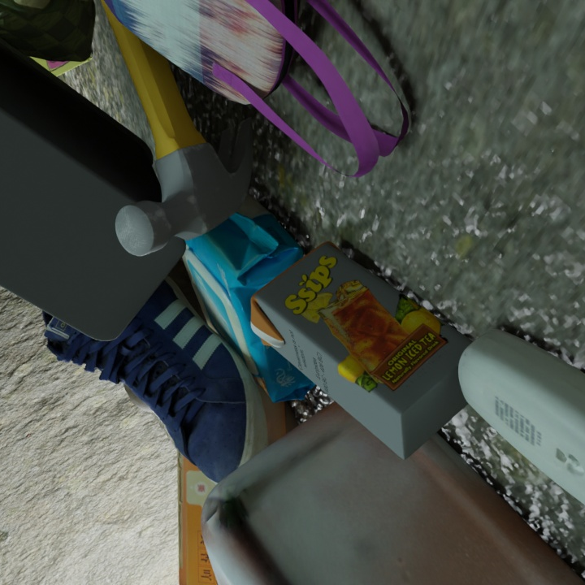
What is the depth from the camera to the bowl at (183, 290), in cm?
77.4
